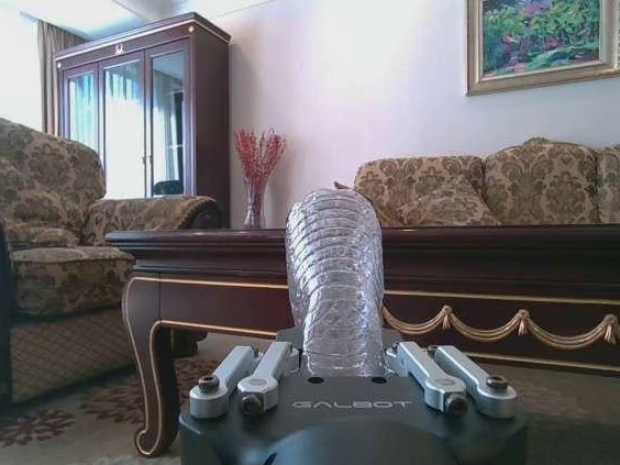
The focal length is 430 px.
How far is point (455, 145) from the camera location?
2679mm

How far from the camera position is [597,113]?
2.34 m

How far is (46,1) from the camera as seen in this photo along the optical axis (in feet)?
11.27

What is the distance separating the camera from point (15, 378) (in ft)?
3.86

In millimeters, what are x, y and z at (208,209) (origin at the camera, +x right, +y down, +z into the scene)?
(-436, -99, 1859)

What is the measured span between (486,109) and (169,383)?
2.40m

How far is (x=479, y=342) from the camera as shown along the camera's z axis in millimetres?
657

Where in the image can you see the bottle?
(334, 283)

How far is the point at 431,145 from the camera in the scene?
108.09 inches

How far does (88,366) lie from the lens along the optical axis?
1.38m

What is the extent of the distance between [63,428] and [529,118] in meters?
2.64

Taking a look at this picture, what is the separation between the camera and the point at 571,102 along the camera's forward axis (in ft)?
7.87

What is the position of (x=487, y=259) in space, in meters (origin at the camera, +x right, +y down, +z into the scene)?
(0.267, 0.041, 0.642)

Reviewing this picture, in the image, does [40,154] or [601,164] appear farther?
[601,164]

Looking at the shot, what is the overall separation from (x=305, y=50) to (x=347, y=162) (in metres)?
0.91

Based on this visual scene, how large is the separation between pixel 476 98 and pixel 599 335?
7.677 feet

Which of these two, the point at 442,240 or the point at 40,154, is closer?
the point at 442,240

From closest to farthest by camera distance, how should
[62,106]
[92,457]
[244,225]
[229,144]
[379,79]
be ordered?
[92,457], [379,79], [244,225], [229,144], [62,106]
